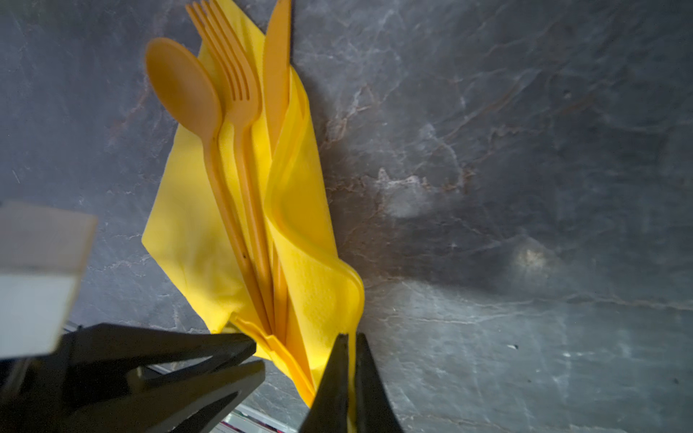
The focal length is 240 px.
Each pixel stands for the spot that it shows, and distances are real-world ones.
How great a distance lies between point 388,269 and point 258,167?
86 mm

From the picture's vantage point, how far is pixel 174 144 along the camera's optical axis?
159mm

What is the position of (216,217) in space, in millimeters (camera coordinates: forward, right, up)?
(161, -89, -6)

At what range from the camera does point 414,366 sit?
0.437 feet

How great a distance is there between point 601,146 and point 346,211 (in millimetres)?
95

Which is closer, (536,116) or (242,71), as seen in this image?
(536,116)

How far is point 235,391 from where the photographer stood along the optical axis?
134 mm

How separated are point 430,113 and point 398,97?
0.01 metres

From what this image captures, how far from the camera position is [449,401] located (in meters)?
0.13

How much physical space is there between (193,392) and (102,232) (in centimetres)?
23.4

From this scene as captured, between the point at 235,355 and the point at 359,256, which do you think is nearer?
the point at 359,256

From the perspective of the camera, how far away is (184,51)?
12.0cm

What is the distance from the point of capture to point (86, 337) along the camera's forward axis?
112mm

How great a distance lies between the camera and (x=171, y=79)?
0.13m

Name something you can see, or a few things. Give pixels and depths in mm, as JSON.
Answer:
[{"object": "knife", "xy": [277, 68], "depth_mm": 110}, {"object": "fork", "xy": [232, 75], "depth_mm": 119}, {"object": "spoon", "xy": [183, 89], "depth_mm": 128}]

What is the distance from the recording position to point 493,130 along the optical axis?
0.09m

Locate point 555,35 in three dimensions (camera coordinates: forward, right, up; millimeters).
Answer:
(74, 62, 49)
